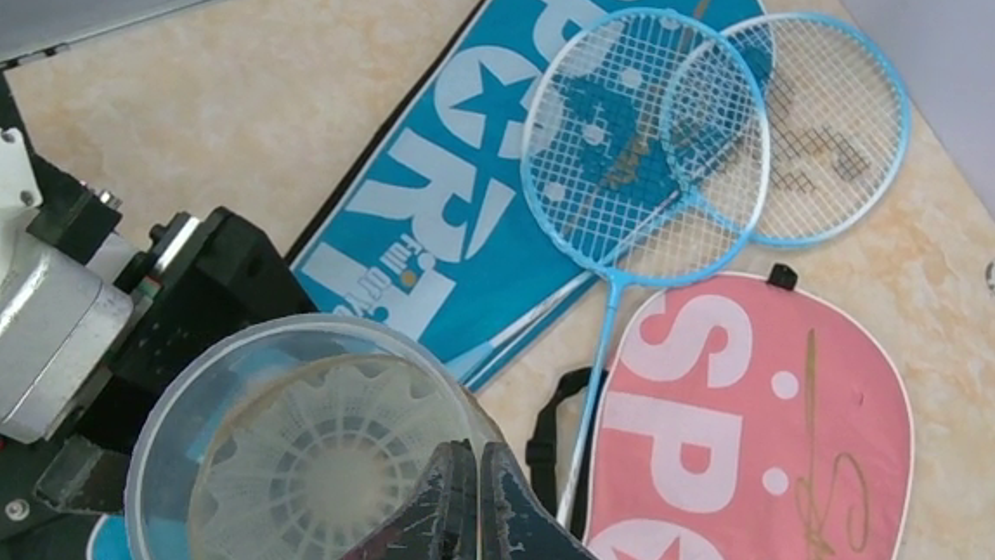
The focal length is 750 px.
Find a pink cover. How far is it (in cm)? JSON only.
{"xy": [753, 448], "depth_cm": 53.8}
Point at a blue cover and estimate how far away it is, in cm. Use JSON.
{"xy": [432, 257], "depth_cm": 57.1}
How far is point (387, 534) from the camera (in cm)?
9.4
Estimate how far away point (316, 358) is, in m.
0.170
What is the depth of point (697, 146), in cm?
61.3
